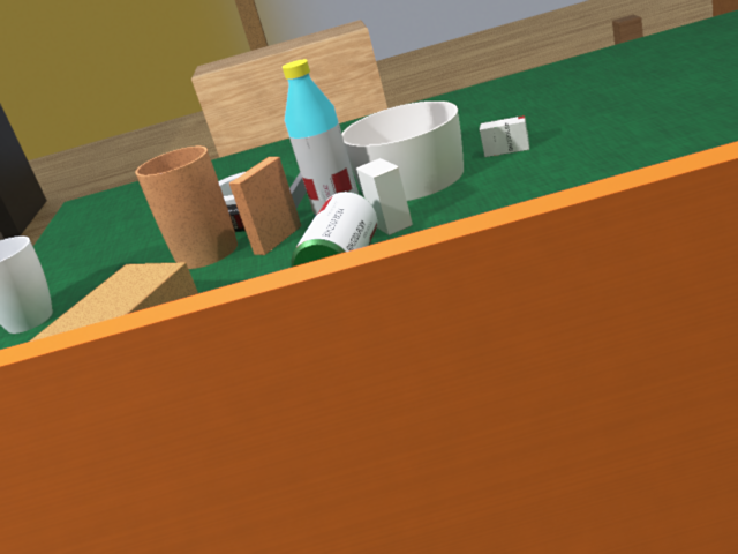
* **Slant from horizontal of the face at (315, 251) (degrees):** 89 deg
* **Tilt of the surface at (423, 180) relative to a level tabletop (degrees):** 83 deg
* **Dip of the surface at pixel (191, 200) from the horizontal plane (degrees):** 89 deg
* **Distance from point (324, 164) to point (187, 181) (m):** 0.162 meters
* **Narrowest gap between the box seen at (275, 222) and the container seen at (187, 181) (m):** 0.036 meters
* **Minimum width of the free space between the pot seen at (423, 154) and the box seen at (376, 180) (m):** 0.033 meters
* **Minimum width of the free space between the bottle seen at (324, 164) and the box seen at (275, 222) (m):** 0.019 meters
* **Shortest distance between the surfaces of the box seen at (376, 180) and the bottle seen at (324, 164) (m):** 0.038 meters
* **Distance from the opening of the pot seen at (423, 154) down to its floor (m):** 0.077 meters
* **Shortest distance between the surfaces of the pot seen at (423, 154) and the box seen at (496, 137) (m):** 0.028 meters
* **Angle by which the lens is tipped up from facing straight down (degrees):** 64 deg
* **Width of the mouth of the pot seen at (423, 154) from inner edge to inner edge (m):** 0.149 meters
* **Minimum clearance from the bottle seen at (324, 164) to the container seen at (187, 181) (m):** 0.100 meters
